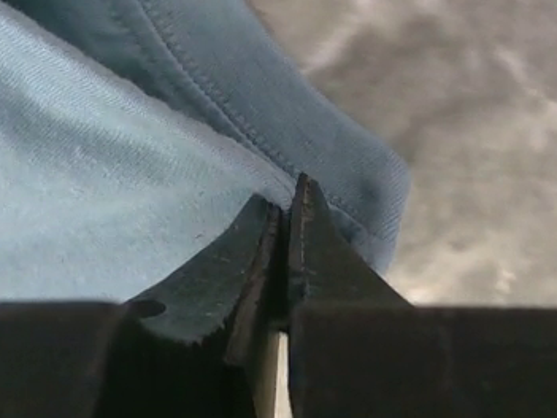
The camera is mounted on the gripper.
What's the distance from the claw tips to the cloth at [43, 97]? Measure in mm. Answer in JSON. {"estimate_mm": 62}
